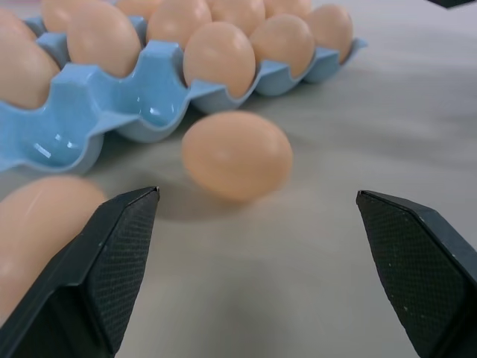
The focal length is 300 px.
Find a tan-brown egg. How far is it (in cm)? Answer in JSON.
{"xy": [237, 154], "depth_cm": 13.0}
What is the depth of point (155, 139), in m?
0.166
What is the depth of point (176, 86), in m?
0.172
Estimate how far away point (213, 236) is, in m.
0.138
